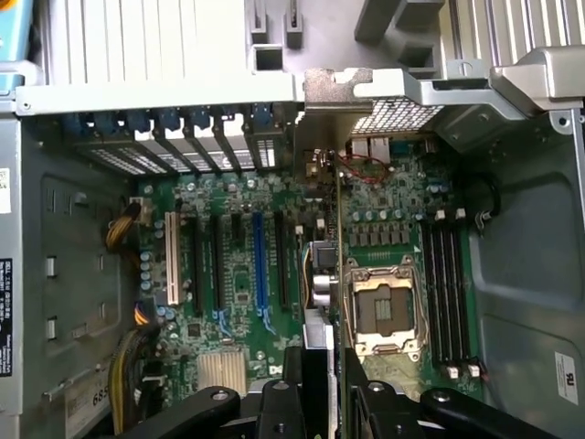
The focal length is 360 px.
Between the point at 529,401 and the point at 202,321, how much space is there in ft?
0.929

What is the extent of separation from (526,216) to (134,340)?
0.310 meters

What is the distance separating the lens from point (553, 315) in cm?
24.5

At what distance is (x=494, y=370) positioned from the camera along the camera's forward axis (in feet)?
1.067

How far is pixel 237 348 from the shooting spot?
34.0 cm

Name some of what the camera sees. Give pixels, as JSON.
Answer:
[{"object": "gpu", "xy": [319, 274]}]

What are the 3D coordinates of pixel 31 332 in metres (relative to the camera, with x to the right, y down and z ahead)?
(-0.149, 0.062, 0.204)

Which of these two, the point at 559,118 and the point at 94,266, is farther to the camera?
the point at 94,266

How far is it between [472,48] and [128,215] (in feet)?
1.282

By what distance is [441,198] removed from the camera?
0.359 meters

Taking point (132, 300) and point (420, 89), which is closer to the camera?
point (420, 89)

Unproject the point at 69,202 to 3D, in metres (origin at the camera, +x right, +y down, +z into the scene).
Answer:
(-0.156, -0.015, 0.250)

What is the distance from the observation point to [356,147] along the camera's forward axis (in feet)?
1.090

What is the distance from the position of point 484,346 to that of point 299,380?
0.976 ft

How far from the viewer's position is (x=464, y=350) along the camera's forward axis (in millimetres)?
344

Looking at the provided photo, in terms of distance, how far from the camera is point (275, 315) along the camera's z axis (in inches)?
13.60

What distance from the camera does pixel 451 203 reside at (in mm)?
358
